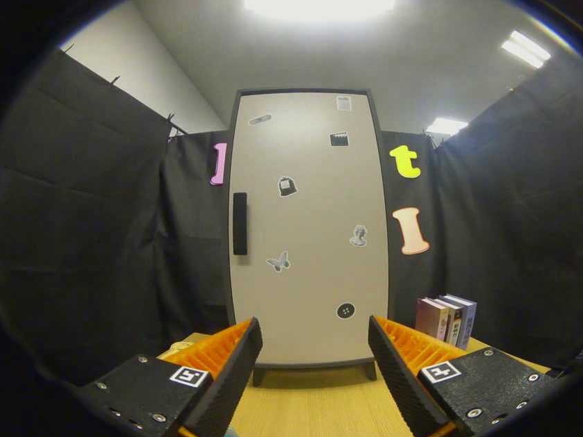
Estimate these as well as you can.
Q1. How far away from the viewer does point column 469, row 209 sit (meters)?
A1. ~1.085 m

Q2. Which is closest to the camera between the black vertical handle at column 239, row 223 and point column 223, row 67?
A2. the black vertical handle at column 239, row 223

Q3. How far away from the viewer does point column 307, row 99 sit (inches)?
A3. ~20.9 in

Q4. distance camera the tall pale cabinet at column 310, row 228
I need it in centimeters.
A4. ~47.9 cm

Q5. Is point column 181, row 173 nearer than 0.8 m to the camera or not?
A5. no

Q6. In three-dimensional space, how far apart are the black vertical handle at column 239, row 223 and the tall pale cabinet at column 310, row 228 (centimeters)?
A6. ~15.2 cm

